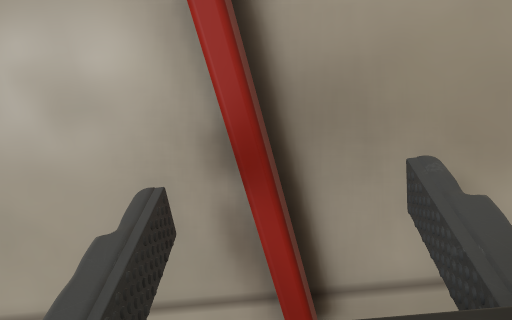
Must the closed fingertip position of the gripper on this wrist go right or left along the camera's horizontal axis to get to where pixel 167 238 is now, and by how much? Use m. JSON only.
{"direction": "left", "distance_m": 0.040}

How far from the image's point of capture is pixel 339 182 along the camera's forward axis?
197mm

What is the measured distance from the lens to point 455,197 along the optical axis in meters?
0.126

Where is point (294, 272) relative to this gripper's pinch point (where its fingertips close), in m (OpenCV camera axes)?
(0.005, 0.032, 0.027)

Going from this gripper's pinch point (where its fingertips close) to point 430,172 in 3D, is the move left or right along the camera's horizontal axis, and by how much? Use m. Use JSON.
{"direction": "right", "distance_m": 0.042}

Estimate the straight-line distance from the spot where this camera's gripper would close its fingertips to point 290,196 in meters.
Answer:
0.038

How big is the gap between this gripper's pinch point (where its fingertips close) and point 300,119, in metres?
0.038

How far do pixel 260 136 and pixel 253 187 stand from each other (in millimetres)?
20

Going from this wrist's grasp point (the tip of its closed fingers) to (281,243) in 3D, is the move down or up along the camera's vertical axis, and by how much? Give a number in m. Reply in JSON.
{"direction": "down", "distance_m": 0.020}

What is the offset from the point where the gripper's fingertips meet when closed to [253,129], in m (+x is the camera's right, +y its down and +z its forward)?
(-0.011, -0.024, 0.003)

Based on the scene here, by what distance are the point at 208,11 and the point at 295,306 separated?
0.122 meters

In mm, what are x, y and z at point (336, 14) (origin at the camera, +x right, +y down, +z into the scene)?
(29, -52, 170)

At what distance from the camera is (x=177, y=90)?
18.4cm

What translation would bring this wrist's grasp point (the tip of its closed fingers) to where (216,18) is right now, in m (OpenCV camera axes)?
(-0.023, -0.058, -0.012)

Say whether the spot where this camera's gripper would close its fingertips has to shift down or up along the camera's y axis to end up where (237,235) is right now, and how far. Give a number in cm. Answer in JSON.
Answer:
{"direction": "down", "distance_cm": 2.0}

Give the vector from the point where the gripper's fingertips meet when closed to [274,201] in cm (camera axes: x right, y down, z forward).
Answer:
(-0.3, 0.3, 1.4)

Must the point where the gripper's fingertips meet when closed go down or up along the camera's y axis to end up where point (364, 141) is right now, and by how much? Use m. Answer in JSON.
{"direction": "up", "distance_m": 0.020}

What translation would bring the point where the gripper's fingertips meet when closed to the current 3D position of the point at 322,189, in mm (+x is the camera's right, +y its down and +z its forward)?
(18, -1, 36)

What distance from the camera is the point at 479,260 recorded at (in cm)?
10.3
